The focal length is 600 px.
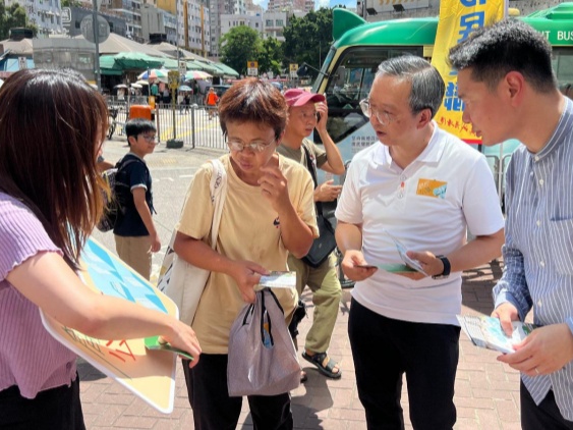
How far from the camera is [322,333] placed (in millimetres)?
4052

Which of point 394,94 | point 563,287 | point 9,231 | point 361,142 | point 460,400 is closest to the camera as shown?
point 9,231

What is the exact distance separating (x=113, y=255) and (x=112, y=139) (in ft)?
57.4

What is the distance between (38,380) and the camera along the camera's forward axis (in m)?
1.58

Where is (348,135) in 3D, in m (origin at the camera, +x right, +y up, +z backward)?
(0.82, 1.05, -7.83)

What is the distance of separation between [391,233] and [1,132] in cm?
150

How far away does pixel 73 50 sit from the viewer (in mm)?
22289

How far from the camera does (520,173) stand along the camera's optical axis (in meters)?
1.91

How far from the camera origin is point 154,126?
4.22 meters

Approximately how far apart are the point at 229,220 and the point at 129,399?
6.26ft

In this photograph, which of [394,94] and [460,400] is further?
[460,400]

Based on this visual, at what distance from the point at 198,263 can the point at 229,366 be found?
16.2 inches

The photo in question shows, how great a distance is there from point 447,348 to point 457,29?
474 centimetres

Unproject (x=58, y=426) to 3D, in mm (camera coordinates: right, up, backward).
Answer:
(-635, -589, -1687)

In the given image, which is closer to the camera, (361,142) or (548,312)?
(548,312)

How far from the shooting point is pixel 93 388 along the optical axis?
3.86 meters

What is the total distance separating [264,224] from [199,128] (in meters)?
17.1

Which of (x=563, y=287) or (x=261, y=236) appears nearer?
(x=563, y=287)

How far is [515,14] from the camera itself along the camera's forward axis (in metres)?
7.99

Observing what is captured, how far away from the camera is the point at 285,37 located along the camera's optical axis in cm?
7355

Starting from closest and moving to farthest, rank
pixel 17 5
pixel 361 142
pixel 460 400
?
pixel 460 400 → pixel 361 142 → pixel 17 5

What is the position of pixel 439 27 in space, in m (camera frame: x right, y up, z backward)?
(1.64, 2.02, -6.34)

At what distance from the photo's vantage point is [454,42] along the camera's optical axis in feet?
20.7
